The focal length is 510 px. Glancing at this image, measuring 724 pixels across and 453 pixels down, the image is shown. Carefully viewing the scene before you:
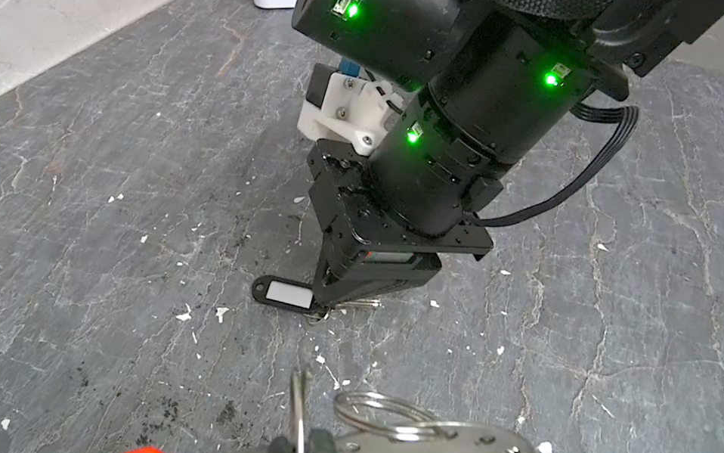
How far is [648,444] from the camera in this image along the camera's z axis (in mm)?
307

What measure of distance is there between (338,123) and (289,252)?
115mm

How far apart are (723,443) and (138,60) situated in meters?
0.574

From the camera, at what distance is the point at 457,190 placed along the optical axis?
9.70 inches

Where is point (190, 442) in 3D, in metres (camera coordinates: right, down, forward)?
(-0.098, 0.111, 0.283)

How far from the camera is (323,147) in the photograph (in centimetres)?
27.1

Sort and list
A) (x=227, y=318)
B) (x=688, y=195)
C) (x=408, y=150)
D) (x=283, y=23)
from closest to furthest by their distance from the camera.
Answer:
(x=408, y=150) < (x=227, y=318) < (x=688, y=195) < (x=283, y=23)

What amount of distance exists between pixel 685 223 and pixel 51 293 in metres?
0.472

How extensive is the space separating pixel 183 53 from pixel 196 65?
3.4 centimetres

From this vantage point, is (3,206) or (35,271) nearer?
(35,271)

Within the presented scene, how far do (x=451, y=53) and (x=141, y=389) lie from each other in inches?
9.82

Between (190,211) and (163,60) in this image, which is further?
(163,60)

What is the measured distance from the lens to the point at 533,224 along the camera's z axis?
409 millimetres

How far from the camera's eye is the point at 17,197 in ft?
1.284

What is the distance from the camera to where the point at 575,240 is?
40.3cm

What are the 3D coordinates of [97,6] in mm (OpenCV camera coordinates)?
(-325, -253, 568)

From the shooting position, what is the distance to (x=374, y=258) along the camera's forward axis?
25.9cm

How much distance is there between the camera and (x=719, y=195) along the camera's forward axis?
446 millimetres

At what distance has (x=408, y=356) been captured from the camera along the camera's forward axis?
1.079 feet

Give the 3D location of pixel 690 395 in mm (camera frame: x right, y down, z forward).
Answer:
(186, 89, 328)

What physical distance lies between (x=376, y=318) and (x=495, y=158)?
0.151 m

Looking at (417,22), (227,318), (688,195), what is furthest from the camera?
(688,195)

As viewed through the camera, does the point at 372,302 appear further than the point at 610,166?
No
